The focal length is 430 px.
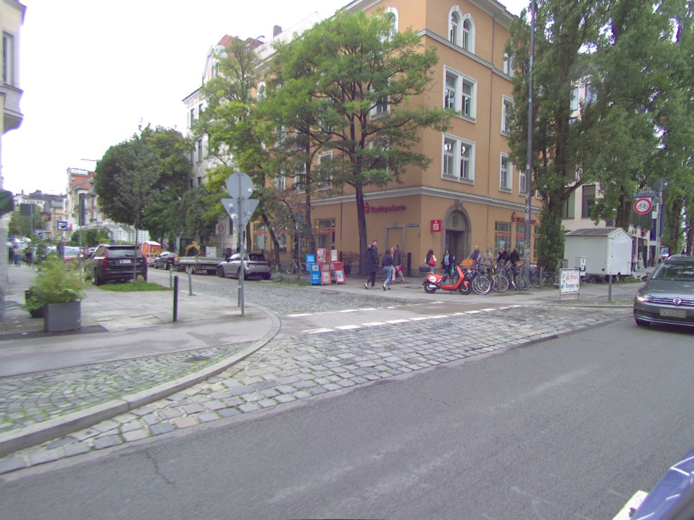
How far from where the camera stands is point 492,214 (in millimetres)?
28785

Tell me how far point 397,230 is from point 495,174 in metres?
8.73

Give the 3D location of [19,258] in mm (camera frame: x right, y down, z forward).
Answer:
(-26215, -105, 33942)

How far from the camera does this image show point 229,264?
2379 cm

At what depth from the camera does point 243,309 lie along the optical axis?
10.2 m

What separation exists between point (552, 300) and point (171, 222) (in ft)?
124

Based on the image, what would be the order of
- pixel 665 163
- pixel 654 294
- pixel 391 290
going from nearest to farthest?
pixel 654 294
pixel 391 290
pixel 665 163

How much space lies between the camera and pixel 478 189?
27.4 m

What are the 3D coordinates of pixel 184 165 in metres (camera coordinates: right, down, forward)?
(-17.05, -9.49, 44.59)

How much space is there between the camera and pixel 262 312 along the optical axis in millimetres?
9788

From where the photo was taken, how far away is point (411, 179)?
80.1 feet

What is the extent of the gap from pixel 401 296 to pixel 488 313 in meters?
4.20

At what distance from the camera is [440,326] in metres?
8.60

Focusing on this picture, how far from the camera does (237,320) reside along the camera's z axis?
872 cm

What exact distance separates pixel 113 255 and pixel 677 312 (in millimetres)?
18202

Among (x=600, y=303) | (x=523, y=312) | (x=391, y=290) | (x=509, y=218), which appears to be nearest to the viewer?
(x=523, y=312)

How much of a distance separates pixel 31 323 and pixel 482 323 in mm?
8709

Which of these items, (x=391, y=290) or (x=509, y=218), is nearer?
(x=391, y=290)

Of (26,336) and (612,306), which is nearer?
(26,336)

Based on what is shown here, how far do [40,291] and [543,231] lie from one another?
20.4 meters

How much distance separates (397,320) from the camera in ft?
29.9

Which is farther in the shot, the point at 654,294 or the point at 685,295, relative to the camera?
the point at 654,294

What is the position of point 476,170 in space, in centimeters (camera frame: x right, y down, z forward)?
(804, -536, 2699)
